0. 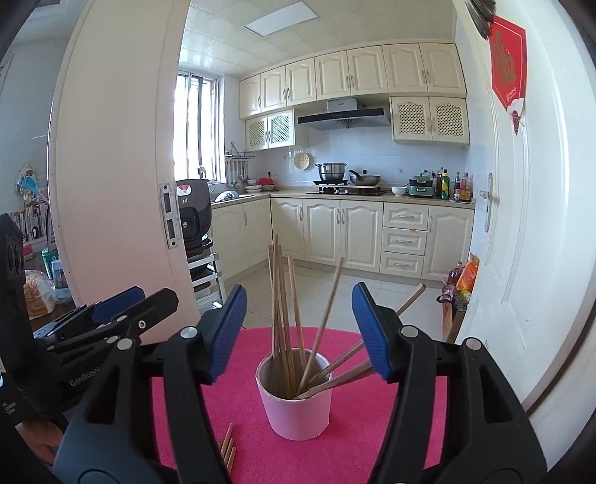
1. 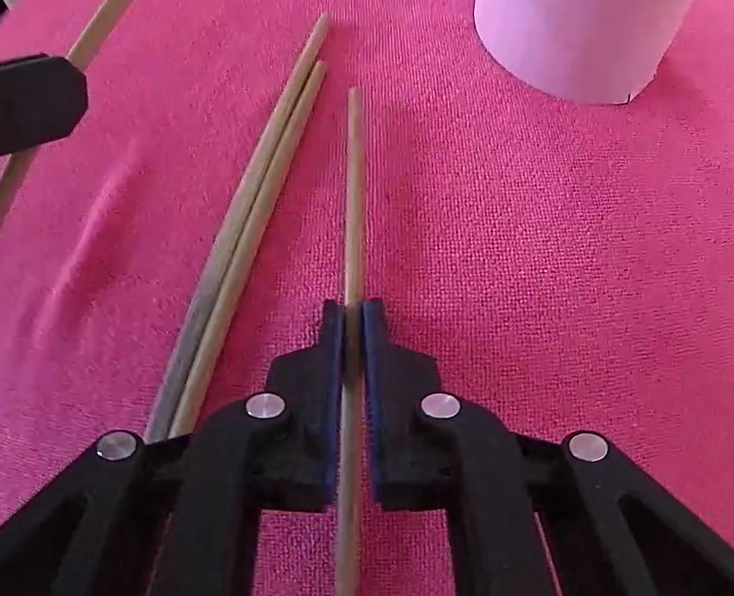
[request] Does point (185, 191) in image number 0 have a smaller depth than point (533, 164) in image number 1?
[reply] no
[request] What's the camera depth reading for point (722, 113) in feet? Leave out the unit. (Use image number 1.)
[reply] 0.5
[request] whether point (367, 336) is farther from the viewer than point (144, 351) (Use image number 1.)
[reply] no
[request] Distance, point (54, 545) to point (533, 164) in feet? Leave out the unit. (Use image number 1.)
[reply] 0.5
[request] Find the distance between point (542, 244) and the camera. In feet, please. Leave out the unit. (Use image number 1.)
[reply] 0.5
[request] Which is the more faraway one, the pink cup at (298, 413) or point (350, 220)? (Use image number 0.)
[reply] point (350, 220)
